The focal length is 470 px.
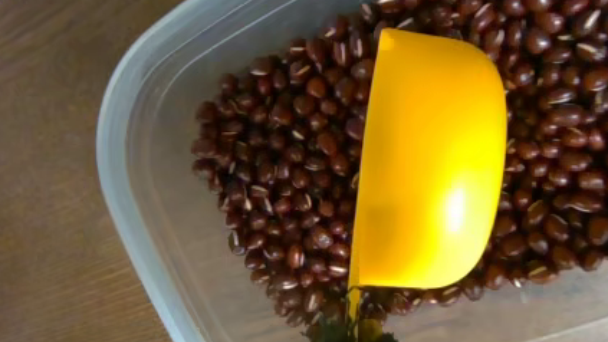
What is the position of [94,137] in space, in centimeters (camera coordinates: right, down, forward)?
(-9.2, -1.5, 21.8)

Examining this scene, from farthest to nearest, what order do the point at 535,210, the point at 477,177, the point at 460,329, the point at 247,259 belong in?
the point at 460,329 > the point at 247,259 > the point at 535,210 > the point at 477,177

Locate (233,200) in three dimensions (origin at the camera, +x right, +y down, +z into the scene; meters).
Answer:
(-0.021, 0.009, 0.148)

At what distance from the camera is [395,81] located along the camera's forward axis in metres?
0.109

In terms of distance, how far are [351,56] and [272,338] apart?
0.108 m

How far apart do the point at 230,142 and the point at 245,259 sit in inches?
1.46

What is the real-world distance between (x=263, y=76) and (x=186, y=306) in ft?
0.223

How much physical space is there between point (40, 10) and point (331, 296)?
0.176 meters

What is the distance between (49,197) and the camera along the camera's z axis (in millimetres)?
231

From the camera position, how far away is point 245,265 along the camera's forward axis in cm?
15.1

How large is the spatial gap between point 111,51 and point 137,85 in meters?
0.100

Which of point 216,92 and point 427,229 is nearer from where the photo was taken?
point 427,229

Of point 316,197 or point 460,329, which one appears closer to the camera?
point 316,197

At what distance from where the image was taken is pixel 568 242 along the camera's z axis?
0.403 ft

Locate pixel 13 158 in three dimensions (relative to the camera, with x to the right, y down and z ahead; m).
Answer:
(-0.135, -0.006, 0.233)

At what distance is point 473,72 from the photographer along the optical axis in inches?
4.34

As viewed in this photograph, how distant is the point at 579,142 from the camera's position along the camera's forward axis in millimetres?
116

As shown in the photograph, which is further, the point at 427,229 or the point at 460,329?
the point at 460,329

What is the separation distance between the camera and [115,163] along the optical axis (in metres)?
0.125

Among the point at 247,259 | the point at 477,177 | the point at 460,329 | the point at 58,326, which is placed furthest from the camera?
the point at 58,326

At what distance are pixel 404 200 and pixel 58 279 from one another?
199 millimetres

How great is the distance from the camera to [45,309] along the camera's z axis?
245 millimetres

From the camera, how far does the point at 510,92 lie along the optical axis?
124 millimetres
